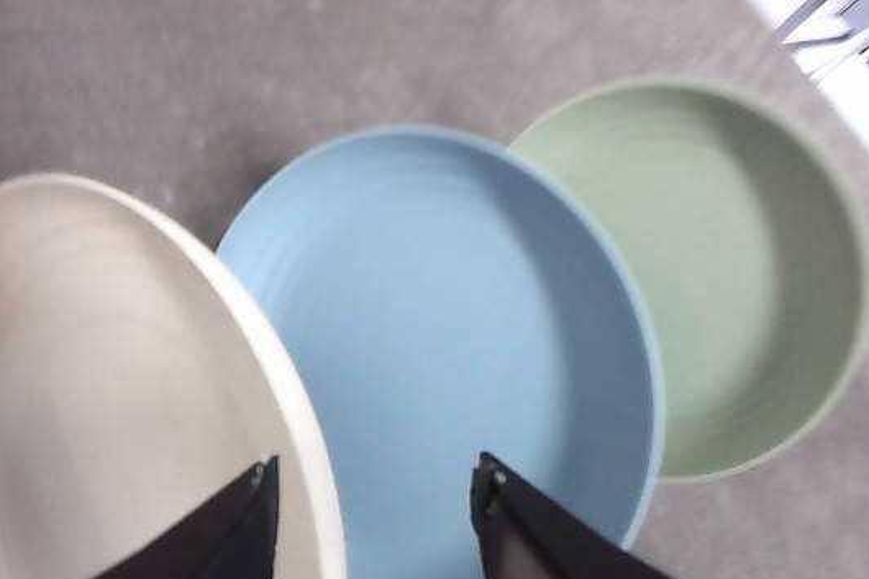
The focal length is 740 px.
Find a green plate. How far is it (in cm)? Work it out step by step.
Position in the image: (738, 233)
Opposite edges: (639, 82), (800, 433)
Size in pixels = sqrt((800 - 639)^2 + (433 - 82)^2) = 386 px
Physical size ≈ 17.9 cm
Depth = focal length * physical size / size in pixels = 740 * 17.9 / 386 = 34.3 cm
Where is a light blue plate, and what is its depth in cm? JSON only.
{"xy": [454, 312], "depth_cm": 29.7}
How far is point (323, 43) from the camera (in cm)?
52.4
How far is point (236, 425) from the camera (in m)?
0.210
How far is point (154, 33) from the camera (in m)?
0.468
